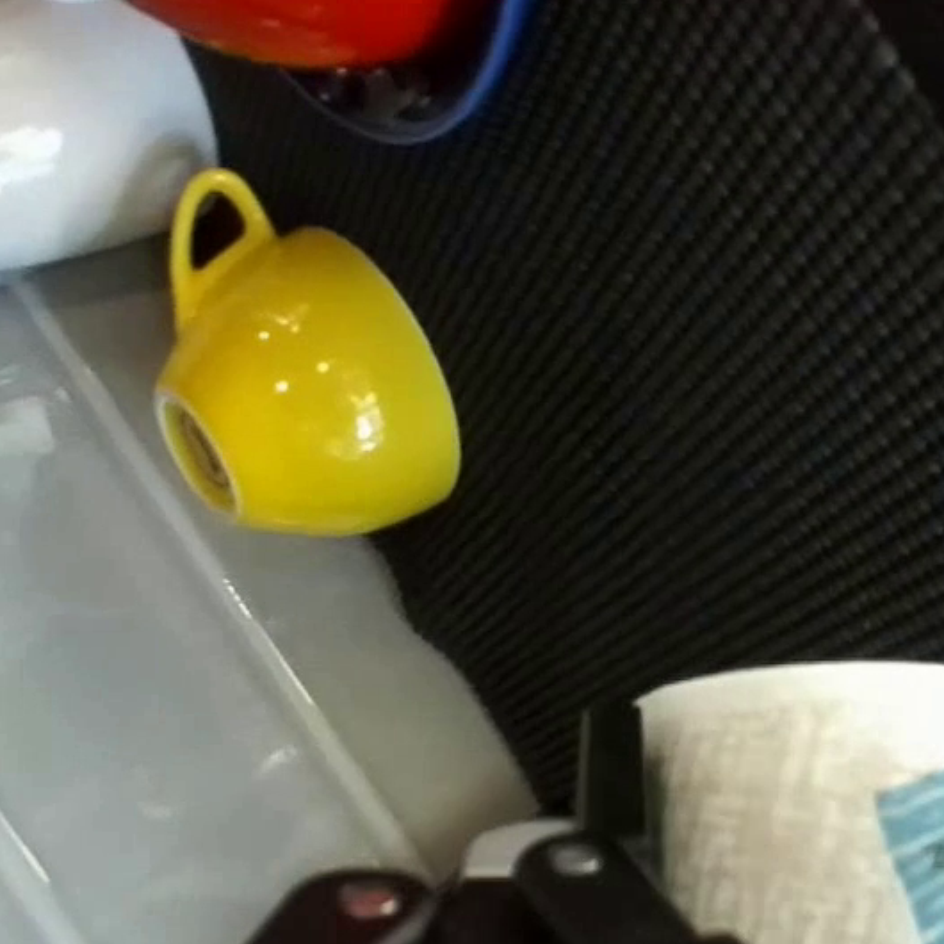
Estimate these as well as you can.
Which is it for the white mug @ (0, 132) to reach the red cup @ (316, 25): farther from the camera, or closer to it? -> closer
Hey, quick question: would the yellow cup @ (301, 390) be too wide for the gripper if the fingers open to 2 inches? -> yes
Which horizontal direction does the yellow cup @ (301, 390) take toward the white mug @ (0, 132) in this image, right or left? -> left
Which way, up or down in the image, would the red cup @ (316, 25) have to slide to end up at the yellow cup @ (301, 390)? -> down
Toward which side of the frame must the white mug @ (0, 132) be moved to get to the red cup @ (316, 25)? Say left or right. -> right
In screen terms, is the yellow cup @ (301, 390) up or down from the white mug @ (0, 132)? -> down
